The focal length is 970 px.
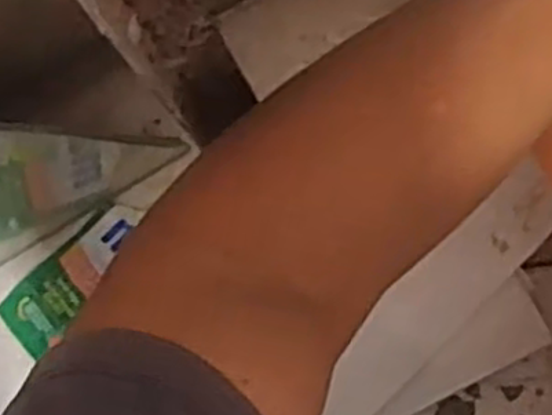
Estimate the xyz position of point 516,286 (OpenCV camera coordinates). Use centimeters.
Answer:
(14.5, 4.8, 59.9)

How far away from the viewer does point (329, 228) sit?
29.3cm

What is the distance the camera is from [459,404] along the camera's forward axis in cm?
63.6

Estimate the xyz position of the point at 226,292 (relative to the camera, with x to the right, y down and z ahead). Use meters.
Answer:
(-0.014, 0.025, 0.279)

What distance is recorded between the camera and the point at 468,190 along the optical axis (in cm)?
32.4

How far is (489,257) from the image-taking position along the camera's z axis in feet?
1.949

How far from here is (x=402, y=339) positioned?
593mm

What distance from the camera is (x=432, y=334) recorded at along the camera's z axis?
1.958 ft

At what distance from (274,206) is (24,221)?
0.418 m

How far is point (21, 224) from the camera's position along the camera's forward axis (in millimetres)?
669

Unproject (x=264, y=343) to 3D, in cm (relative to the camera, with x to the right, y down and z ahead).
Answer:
(-0.3, 4.0, 28.1)

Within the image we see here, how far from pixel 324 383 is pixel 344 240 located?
4.4 cm

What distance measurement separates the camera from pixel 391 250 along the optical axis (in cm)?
30.8

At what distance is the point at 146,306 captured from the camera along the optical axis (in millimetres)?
276
